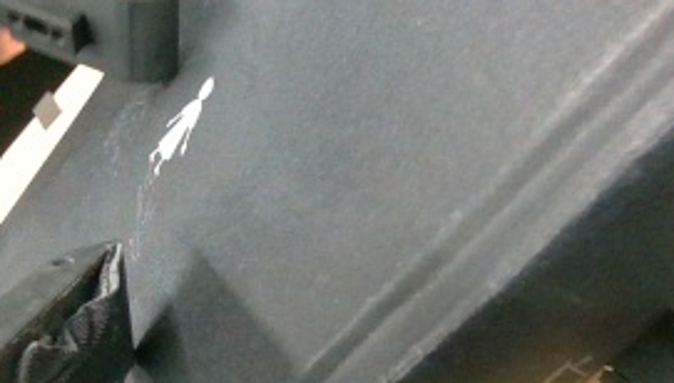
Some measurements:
**Please estimate how far pixel (x=8, y=339) lies from pixel (x=610, y=317). Report lengths in m.**
0.068

**Find the depth of pixel (x=180, y=339). Report lengths in m.**
0.085

**Judging from the image, how far is pixel (x=13, y=339) from pixel (x=319, y=297) in m?**
0.036

**So how far away from us is pixel (x=610, y=317) in this picture in m?**
0.060

**From the camera's point of view, is pixel (x=269, y=125) or pixel (x=319, y=297) farther away?**
pixel (x=269, y=125)

**What's the range from the camera to pixel (x=13, y=339) in m?**
0.060

